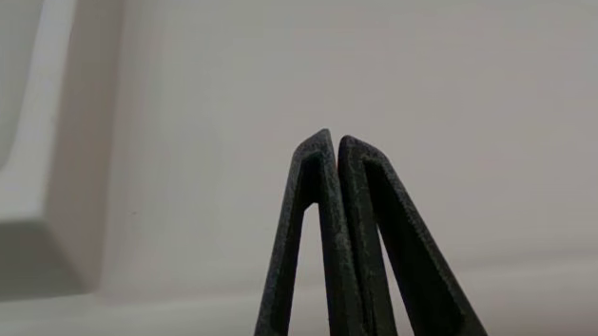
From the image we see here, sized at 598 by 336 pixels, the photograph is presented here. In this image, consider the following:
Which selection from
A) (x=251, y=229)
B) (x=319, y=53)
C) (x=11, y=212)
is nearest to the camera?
(x=11, y=212)

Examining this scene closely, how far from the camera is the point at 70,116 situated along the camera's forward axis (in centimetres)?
22.8

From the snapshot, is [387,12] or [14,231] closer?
[14,231]

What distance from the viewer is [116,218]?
27.0 centimetres

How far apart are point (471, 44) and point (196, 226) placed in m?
0.19

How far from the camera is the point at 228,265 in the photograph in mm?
254

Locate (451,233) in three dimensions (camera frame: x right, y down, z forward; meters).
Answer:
(0.065, 0.028, 0.263)

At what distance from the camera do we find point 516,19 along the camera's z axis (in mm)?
355

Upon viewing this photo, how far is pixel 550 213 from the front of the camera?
269mm

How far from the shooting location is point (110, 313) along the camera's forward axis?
0.736 ft

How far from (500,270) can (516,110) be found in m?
0.10

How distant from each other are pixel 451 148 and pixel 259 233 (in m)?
0.10

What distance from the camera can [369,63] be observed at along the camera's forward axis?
33.5 cm

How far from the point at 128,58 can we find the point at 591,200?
245mm

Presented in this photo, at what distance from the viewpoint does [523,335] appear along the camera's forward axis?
23.2 centimetres

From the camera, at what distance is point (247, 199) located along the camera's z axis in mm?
276

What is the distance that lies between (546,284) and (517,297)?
1.3 cm

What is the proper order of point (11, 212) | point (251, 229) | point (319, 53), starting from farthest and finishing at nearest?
1. point (319, 53)
2. point (251, 229)
3. point (11, 212)

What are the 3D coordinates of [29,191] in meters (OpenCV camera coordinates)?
(-0.084, 0.007, 0.190)

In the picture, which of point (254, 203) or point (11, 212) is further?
point (254, 203)

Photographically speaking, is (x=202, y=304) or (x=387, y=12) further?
(x=387, y=12)

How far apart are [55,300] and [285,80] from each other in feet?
0.53

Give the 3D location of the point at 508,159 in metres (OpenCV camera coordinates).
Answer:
(0.099, -0.004, 0.290)
